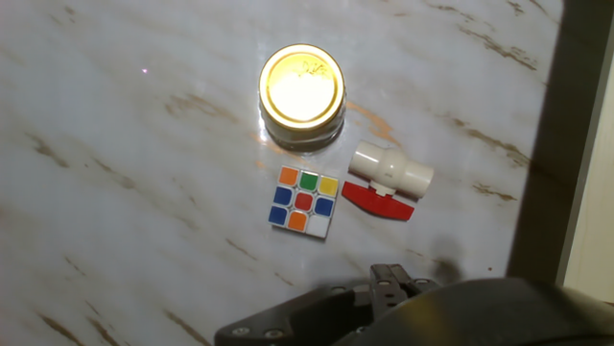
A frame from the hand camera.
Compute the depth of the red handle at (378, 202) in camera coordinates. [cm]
approx. 42.6 cm
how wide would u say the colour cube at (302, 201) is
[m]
approx. 0.054 m
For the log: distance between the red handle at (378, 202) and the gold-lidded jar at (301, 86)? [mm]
approx. 141 mm
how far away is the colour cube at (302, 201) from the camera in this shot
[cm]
approx. 38.6 cm
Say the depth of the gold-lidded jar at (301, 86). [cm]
approx. 35.8 cm
